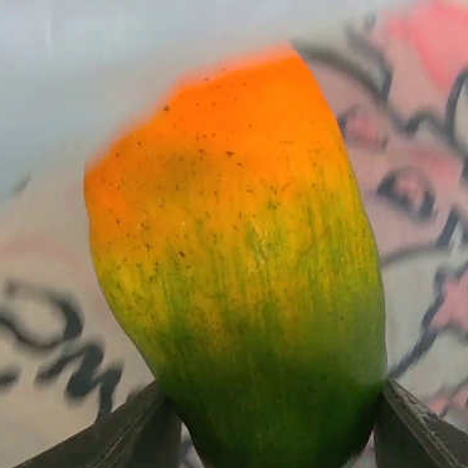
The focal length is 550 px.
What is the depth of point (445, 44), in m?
0.20
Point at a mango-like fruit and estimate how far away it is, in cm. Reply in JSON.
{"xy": [240, 279], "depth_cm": 10.2}
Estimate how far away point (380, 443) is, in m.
0.14
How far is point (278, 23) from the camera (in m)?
0.19
